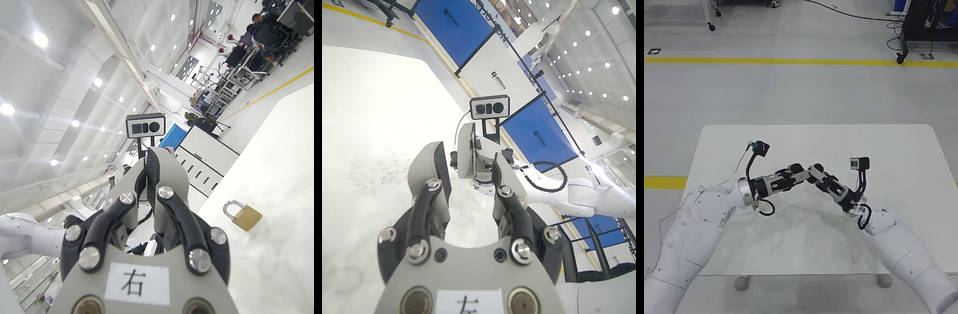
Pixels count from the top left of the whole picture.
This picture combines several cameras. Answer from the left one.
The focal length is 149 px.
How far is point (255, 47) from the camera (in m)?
3.631
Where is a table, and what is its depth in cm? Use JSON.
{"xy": [296, 140], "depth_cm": 29.2}
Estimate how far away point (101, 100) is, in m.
4.834
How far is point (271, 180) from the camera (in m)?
0.299
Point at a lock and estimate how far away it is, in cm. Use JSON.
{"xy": [247, 219], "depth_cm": 27.4}
